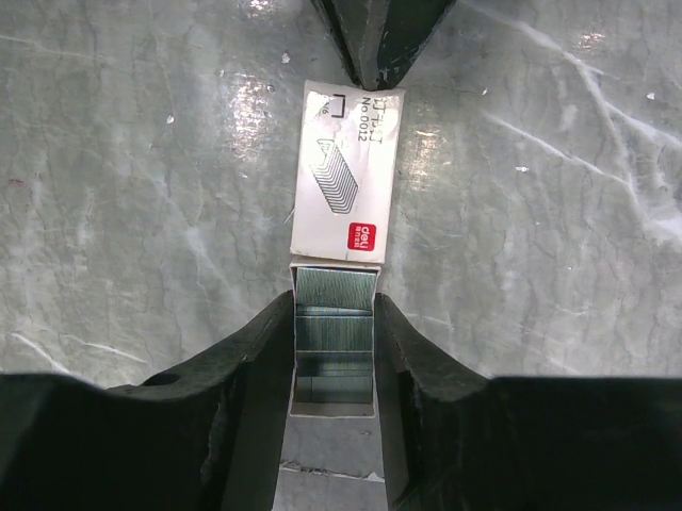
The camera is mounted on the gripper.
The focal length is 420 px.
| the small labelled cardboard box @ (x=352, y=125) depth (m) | 0.136 |
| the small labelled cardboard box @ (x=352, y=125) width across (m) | 0.030 |
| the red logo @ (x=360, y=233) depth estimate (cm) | 13.7 |
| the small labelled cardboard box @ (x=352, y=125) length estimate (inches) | 2.2 |
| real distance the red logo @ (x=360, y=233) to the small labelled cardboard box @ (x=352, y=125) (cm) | 3.5 |
